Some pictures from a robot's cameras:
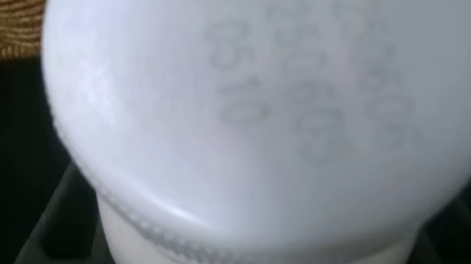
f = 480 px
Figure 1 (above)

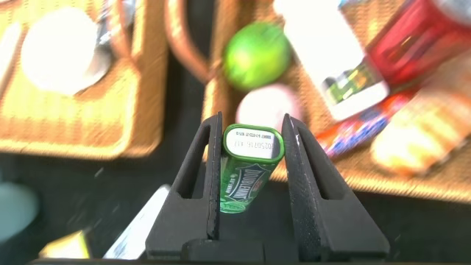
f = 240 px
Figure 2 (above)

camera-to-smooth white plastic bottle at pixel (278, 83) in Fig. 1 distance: 2 in
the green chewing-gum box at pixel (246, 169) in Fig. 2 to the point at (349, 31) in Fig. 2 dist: 8 in
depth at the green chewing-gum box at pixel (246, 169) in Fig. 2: 5 in
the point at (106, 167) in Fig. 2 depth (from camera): 13 in
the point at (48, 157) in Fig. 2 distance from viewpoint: 14 in
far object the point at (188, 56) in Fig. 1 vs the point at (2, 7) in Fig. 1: the point at (2, 7) in Fig. 1
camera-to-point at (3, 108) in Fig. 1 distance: 8 in
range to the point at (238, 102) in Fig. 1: 2 in
